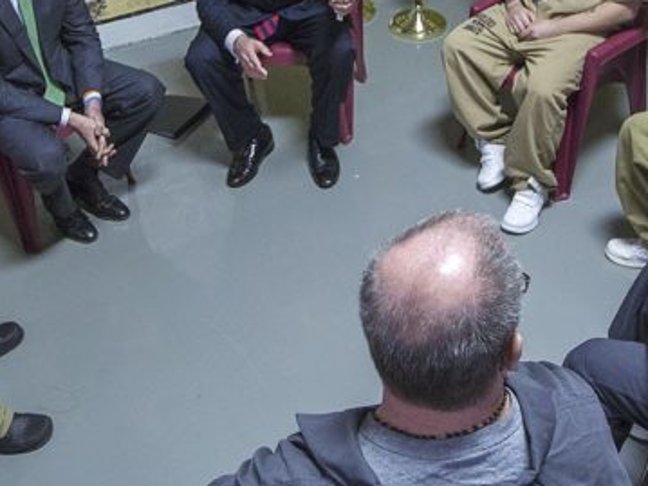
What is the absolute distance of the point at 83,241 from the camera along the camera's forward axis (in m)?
3.08

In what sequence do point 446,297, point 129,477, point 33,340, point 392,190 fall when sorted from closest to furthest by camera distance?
point 446,297, point 129,477, point 33,340, point 392,190

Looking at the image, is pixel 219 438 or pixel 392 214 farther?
pixel 392 214

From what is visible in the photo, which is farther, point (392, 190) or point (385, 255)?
point (392, 190)

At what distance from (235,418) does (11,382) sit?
71cm

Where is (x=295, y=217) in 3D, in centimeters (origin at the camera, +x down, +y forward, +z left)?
(-10, 313, 11)

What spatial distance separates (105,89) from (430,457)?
2382 mm

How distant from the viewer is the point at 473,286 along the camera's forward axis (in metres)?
1.08

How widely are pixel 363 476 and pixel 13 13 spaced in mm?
2290

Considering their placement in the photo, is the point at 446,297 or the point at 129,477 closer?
the point at 446,297

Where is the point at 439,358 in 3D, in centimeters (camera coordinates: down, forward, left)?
(14, 105, -14)

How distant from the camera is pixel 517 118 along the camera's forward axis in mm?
2923

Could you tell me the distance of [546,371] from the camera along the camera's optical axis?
4.51ft

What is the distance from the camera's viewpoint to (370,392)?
2.45m

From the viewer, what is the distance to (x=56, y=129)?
9.43ft

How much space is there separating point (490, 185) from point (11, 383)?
1771mm

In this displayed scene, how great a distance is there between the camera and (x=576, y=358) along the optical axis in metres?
1.98

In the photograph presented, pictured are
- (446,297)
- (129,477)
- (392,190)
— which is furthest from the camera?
(392,190)

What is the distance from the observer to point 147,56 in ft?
13.5

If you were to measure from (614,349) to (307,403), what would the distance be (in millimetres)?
900

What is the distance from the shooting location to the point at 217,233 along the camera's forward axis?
3.09m

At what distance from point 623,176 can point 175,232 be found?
1.57 meters

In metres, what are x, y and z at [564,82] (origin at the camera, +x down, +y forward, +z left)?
(-0.56, 2.87, -0.82)
